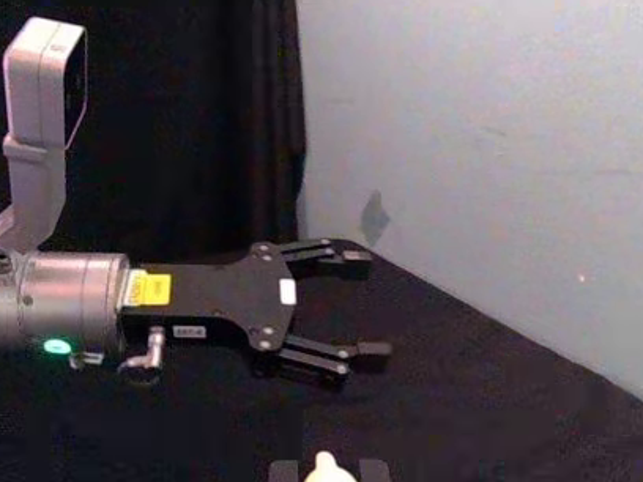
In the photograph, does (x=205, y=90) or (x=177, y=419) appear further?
(x=205, y=90)

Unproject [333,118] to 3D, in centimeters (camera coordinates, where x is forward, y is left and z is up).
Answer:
(88.1, -1.6, 16.9)

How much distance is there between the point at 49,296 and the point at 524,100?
430mm

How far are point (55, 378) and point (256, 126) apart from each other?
20.53 inches

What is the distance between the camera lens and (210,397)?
0.50 m

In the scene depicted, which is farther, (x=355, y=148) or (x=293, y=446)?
(x=355, y=148)

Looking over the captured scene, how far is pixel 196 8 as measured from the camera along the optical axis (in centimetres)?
90.1

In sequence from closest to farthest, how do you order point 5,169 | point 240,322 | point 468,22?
point 240,322 → point 468,22 → point 5,169

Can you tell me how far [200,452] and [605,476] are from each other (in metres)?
0.27

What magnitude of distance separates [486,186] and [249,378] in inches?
11.70

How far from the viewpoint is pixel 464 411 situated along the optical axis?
1.539 ft

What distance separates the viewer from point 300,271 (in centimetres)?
38.5

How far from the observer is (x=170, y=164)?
37.02 inches

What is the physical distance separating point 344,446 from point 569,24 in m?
0.37

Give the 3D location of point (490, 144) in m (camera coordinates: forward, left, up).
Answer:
(0.608, -0.162, 0.092)

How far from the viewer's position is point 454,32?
2.065 feet

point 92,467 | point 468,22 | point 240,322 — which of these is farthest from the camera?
point 468,22

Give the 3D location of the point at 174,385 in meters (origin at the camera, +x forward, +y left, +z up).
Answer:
(0.518, 0.126, -0.123)

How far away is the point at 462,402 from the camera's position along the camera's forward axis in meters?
0.48

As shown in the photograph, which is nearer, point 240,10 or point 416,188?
point 416,188

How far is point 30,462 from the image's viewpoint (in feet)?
1.36

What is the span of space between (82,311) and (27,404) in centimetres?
22.3

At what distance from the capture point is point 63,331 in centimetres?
32.3
